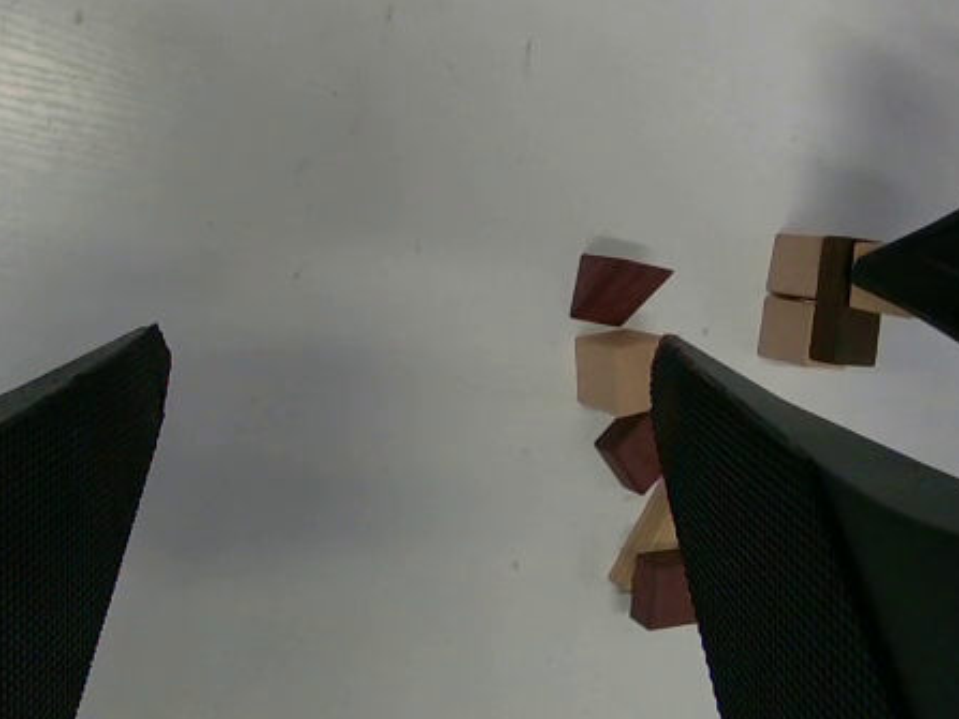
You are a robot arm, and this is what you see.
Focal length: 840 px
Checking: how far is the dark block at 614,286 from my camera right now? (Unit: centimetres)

~35.8 cm

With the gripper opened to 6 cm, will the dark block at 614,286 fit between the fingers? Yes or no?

yes

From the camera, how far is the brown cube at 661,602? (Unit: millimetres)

~368 mm

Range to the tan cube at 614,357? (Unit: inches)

~13.7 in

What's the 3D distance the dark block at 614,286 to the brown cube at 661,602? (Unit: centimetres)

~14.2 cm

